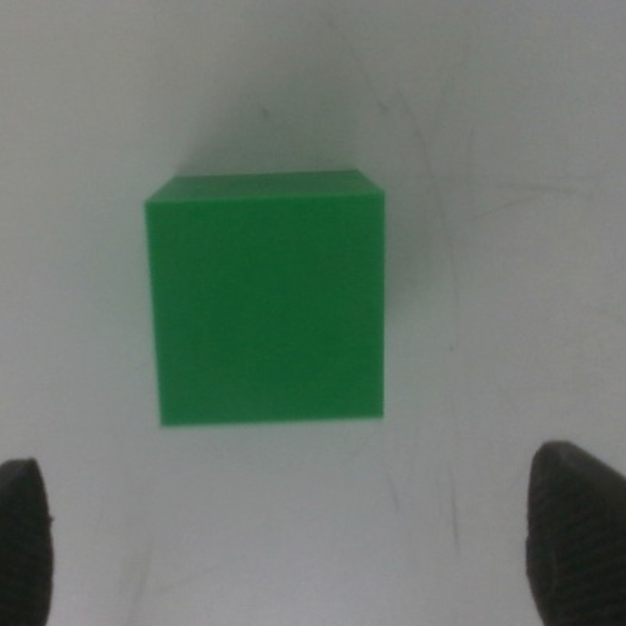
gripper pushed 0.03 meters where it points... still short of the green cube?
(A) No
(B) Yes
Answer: B
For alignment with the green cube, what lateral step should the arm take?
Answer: left 0.005 meters
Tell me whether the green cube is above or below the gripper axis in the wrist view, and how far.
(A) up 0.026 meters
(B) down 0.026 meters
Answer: A
